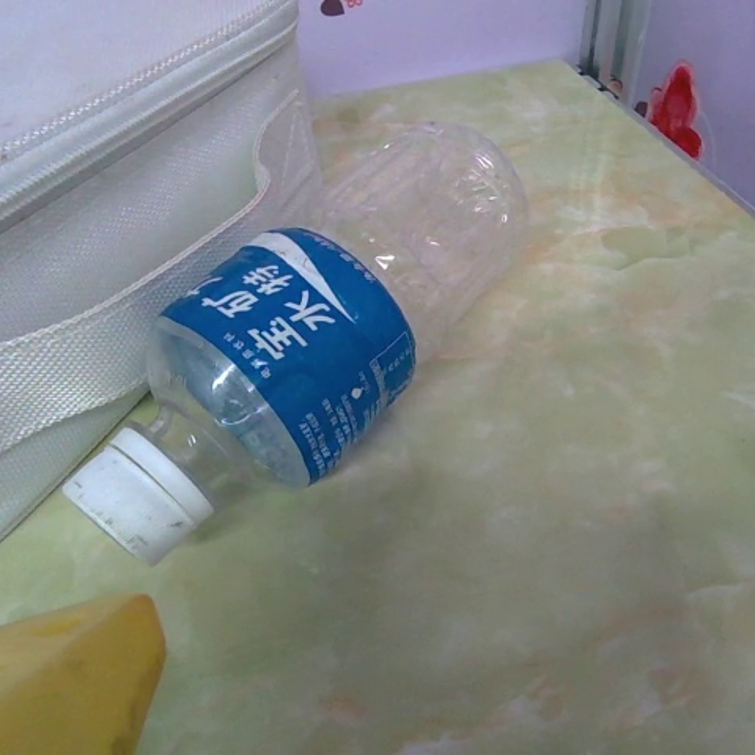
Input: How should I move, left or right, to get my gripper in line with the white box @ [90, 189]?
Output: left
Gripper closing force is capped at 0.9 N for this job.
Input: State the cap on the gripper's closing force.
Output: 0.9 N
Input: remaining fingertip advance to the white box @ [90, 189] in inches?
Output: 4.1 inches
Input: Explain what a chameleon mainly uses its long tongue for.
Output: A chameleon shoots out its long, sticky tongue to catch insects.
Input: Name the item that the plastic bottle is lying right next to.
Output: A white fabric bag or case
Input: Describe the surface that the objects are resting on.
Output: It is a pale green, marble-patterned surface with hints of orange and white.
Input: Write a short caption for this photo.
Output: A clear plastic bottle with a blue label lies on its side beside a white zippered case.
